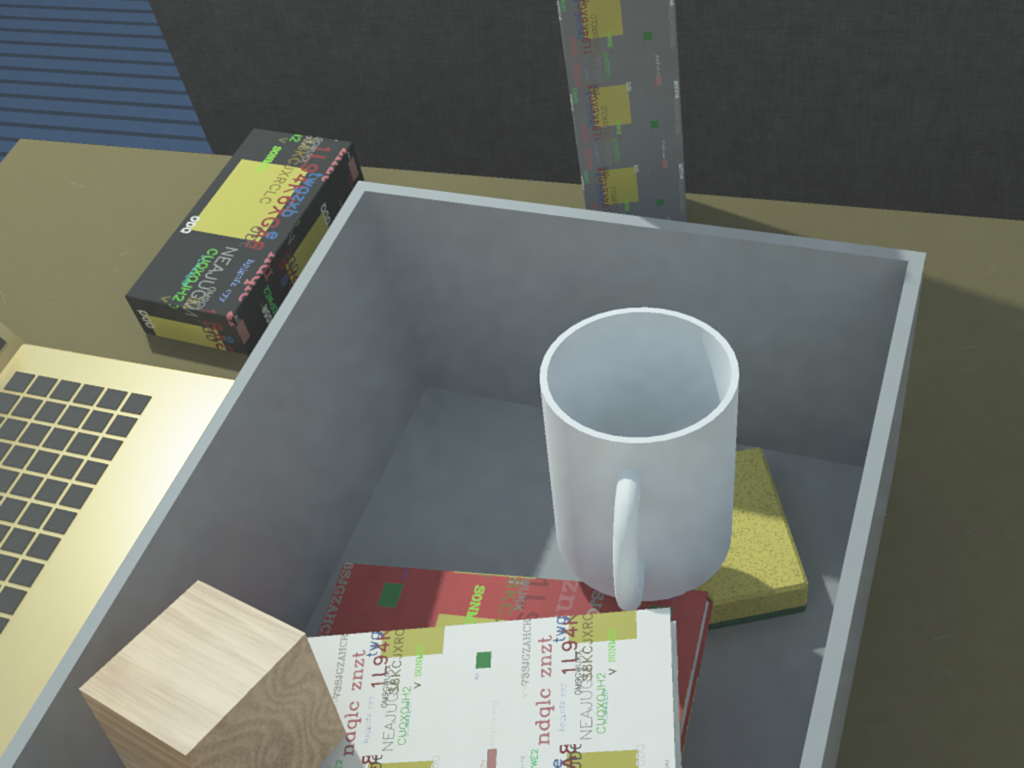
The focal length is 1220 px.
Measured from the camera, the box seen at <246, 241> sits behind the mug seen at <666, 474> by 13.5in.
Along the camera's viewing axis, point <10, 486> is 30.6in out.
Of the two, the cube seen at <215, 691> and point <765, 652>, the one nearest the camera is the cube seen at <215, 691>.
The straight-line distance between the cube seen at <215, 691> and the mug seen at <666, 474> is 7.9in.
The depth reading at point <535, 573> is 27.1in.
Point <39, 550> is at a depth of 29.1in.
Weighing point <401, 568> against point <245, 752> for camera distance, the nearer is point <245, 752>.
